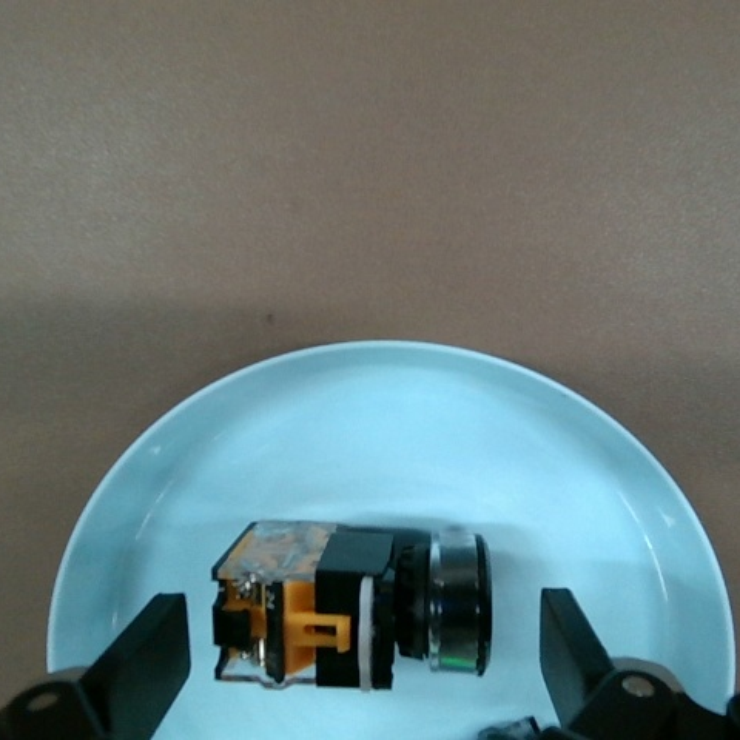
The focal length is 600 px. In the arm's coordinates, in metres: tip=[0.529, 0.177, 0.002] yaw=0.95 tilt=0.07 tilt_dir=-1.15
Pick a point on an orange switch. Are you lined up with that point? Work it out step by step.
Orange switch: at (347, 605)
Going straight down, the gripper lands at: (368, 602)
Offset right in the image ≈ -0.002 m
Offset up in the image ≈ 0.012 m
Image right, in the arm's axes = (cos(yaw), sin(yaw)) = (cos(0.95), sin(0.95)) = (0.582, 0.813)
Image up, in the arm's axes = (-sin(yaw), cos(yaw)) = (-0.813, 0.582)
Move = offset right · image right + offset up · image up = -0.002 · (0.582, 0.813) + 0.012 · (-0.813, 0.582) = (-0.011, 0.005) m
Target = tip + move = (0.529, 0.177) + (-0.011, 0.005) = (0.518, 0.182) m
Distance to move = √((-0.011)² + 0.005²) = 0.012 m
Lined up (within 0.02 m)? 0.012 < 0.02, so yes
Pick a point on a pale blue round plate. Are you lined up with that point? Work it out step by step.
Pale blue round plate: at (387, 417)
Going straight down, the gripper lands at: (368, 602)
Offset right in the image ≈ 0.006 m
Offset up in the image ≈ 0.050 m
Image right, in the arm's axes = (cos(yaw), sin(yaw)) = (cos(0.95), sin(0.95)) = (0.582, 0.813)
Image up, in the arm's axes = (-sin(yaw), cos(yaw)) = (-0.813, 0.582)
Move = offset right · image right + offset up · image up = 0.006 · (0.582, 0.813) + 0.050 · (-0.813, 0.582) = (-0.037, 0.034) m
Target = tip + move = (0.529, 0.177) + (-0.037, 0.034) = (0.492, 0.211) m
Distance to move = √((-0.037)² + 0.034²) = 0.050 m
Lined up (within 0.02 m)? 0.050 ≥ 0.02, so no
